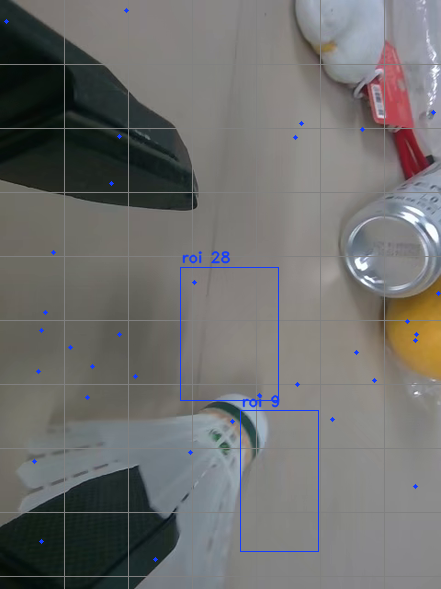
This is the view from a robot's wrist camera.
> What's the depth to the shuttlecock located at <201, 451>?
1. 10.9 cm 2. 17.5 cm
1
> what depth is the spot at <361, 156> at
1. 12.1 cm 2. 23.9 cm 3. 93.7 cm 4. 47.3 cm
2
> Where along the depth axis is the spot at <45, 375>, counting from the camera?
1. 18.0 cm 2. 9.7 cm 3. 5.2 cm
2
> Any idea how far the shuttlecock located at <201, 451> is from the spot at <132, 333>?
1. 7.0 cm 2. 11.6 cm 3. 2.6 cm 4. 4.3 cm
4
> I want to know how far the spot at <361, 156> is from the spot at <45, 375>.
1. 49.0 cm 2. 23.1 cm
2
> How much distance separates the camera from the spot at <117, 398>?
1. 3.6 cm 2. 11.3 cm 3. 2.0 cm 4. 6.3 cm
2
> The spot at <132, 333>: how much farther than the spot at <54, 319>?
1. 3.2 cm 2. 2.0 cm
2
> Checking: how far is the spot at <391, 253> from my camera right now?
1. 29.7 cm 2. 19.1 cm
2
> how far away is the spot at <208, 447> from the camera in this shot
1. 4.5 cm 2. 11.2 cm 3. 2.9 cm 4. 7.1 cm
2
